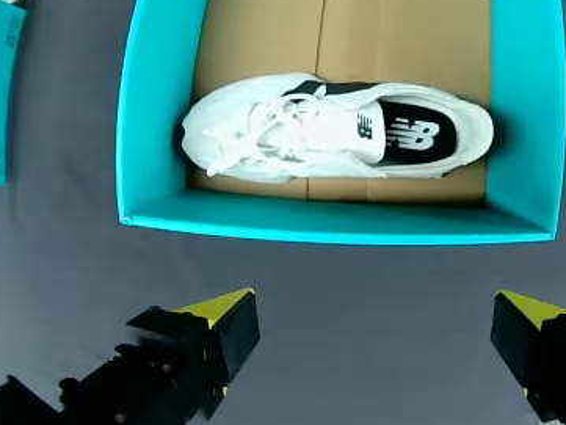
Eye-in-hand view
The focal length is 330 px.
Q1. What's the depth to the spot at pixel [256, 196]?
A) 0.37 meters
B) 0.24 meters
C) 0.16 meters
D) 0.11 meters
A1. A) 0.37 meters

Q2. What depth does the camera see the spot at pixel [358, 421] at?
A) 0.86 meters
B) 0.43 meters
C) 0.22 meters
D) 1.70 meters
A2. B) 0.43 meters

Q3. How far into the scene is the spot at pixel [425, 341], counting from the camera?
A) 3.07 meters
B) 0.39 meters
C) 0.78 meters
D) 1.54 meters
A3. B) 0.39 meters

